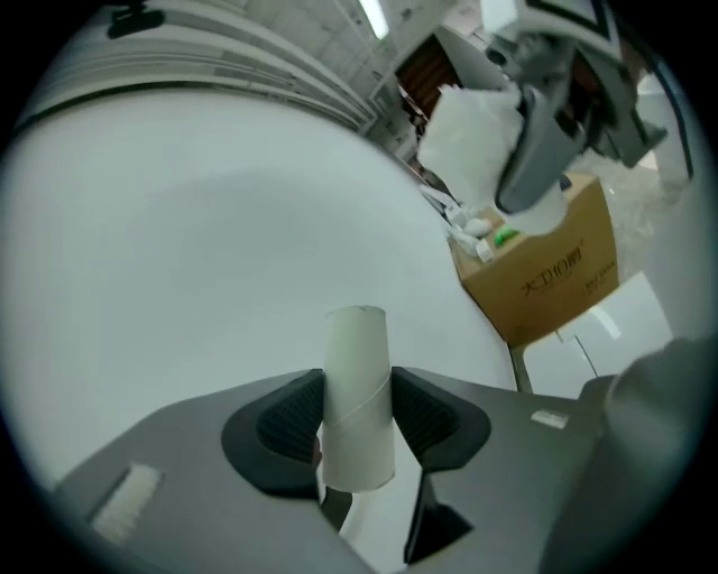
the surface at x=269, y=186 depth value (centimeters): 32.9
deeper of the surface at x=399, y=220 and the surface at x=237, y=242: surface at x=399, y=220
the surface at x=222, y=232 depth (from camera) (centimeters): 21.1
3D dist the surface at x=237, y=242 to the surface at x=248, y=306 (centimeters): 10.7
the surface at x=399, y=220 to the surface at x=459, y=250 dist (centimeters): 50.5
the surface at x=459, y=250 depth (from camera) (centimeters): 94.2
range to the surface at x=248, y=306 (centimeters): 18.7
